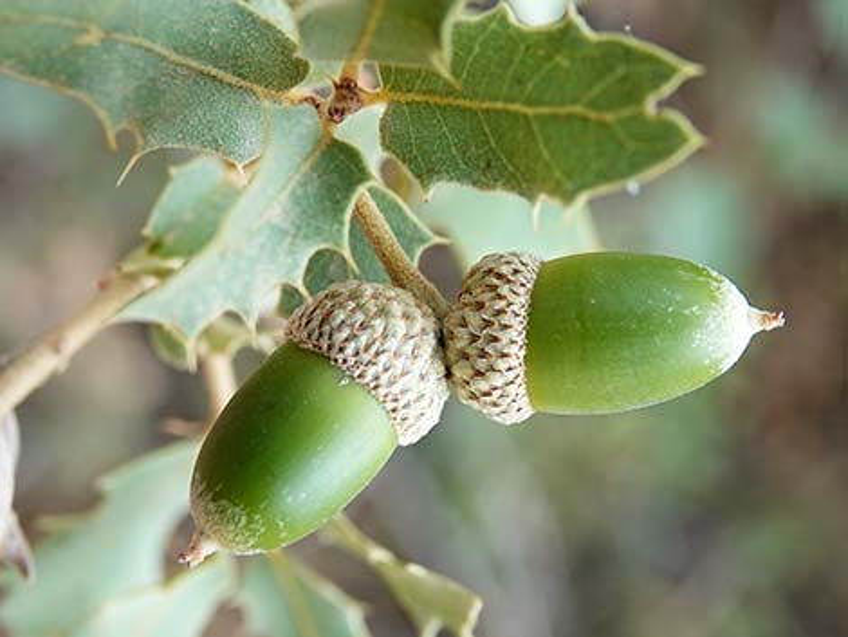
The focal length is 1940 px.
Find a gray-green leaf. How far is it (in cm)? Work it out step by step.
Location: (262, 228)
Edge pixels: (168, 325), (343, 143)
Size in the image = √((343 - 168)² + (325 - 143)²) = 252 px
Actual size ≈ 1.9 cm
Depth = focal length · actual size / size in the image = 1940 · 1.9 / 252 = 14.6 cm
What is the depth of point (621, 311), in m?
0.15
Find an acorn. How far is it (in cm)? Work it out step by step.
Location: (592, 332)
Edge pixels: (448, 343), (780, 318)
Size in the image = √((780 - 448)² + (343 - 318)²) = 333 px
Actual size ≈ 2.5 cm
Depth = focal length · actual size / size in the image = 1940 · 2.5 / 333 = 14.6 cm
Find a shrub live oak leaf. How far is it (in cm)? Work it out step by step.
Location: (538, 109)
Edge pixels: (372, 98), (675, 112)
Size in the image = √((675 - 372)² + (112 - 98)²) = 303 px
Actual size ≈ 2.2 cm
Depth = focal length · actual size / size in the image = 1940 · 2.2 / 303 = 14.1 cm
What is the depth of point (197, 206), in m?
0.18
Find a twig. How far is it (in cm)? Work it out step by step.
Location: (396, 255)
Edge pixels: (356, 203), (442, 316)
Size in the image = √((442 - 356)² + (316 - 203)²) = 142 px
Actual size ≈ 1.1 cm
Depth = focal length · actual size / size in the image = 1940 · 1.1 / 142 = 15.0 cm
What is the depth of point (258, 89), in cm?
14.3
